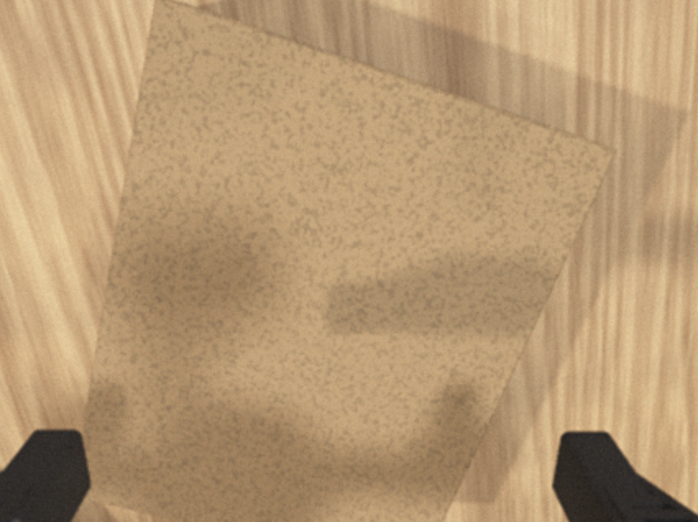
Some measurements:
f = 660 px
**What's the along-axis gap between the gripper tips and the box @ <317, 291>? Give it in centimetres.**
around 7.4 cm

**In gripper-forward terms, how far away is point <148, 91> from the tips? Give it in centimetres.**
around 7.6 cm

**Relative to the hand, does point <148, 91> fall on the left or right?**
left

